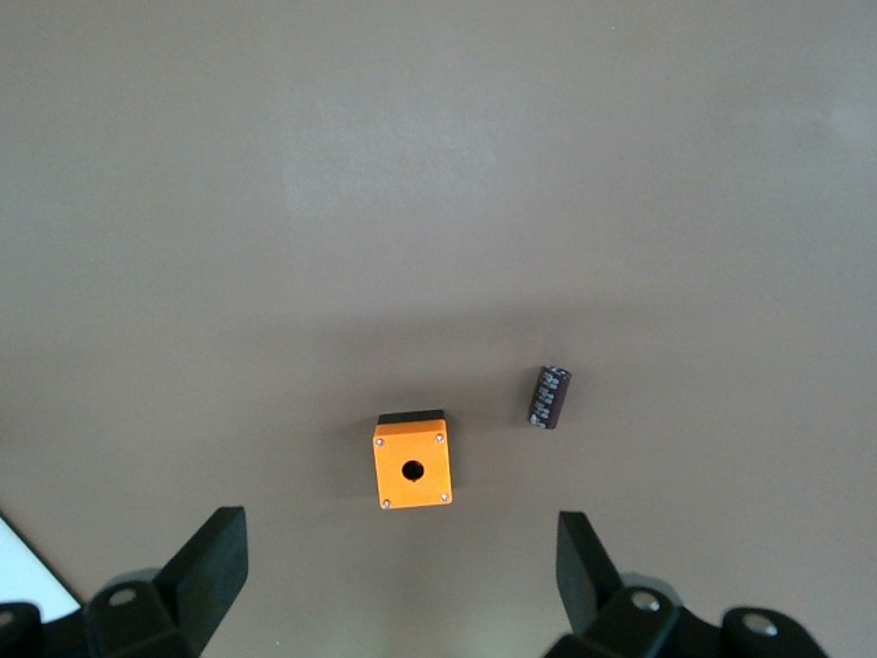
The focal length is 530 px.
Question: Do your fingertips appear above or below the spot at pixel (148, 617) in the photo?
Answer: Above

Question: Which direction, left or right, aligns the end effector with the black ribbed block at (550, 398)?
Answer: right

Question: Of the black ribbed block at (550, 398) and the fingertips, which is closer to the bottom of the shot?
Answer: The fingertips

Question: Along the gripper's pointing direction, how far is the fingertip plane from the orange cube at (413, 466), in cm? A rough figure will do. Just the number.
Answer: 36

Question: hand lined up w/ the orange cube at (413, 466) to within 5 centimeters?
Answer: No

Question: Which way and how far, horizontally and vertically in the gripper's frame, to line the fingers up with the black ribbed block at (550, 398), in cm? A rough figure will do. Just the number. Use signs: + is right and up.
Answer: [13, -5]

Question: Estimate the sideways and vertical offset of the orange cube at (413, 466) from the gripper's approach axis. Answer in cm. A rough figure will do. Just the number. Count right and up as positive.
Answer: [-1, -12]

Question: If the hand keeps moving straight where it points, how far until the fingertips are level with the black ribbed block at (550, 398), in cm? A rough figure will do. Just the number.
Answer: 38

